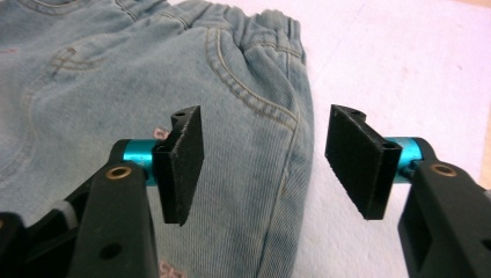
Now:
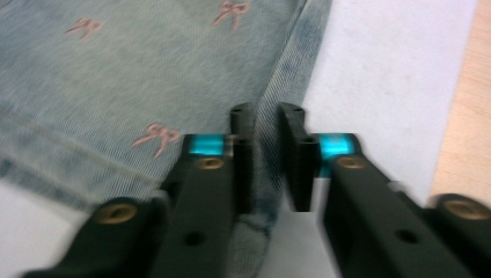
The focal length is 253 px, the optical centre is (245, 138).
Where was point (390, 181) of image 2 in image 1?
on the gripper
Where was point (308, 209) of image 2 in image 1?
on the gripper
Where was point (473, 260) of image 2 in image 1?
on the gripper
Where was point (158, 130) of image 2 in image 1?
out of view
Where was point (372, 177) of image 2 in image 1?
on the gripper
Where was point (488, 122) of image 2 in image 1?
out of view
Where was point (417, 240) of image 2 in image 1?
on the gripper
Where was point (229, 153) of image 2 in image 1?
on the gripper
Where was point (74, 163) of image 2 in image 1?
out of view
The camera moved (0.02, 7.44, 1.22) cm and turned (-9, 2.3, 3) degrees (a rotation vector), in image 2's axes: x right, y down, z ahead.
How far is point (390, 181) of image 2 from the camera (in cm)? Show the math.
Same point in image 1: it moves with the camera, so can't triangulate
Depth ≈ 6.5 cm
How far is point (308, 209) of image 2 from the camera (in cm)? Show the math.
Same point in image 1: it moves with the camera, so can't triangulate
Depth ≈ 8.8 cm
